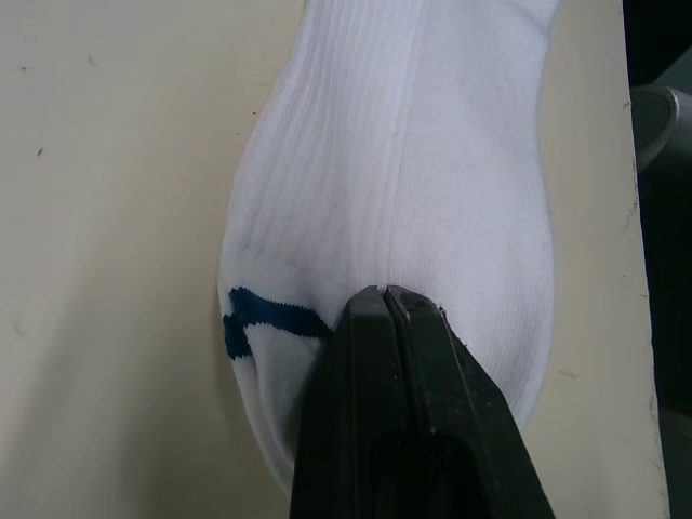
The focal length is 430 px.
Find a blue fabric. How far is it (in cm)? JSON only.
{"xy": [296, 319], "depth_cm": 8.5}
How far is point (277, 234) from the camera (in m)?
0.09
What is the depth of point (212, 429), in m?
0.09
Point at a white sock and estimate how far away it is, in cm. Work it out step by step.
Position in the image: (390, 170)
Edge pixels: (222, 242), (551, 246)
Apparent size = sqrt((551 - 222)**2 + (246 - 242)**2) = 329 px
Real size ~ 8.4 cm
Distance from the camera = focal length * real size / apparent size = 430 * 8.4 / 329 = 11.0 cm
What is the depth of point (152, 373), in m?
0.09
